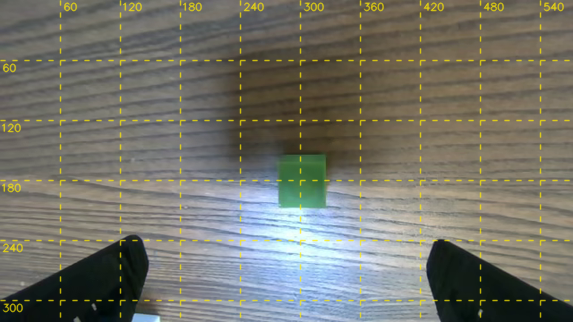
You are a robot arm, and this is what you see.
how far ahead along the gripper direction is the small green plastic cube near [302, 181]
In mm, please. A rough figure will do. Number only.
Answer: 63
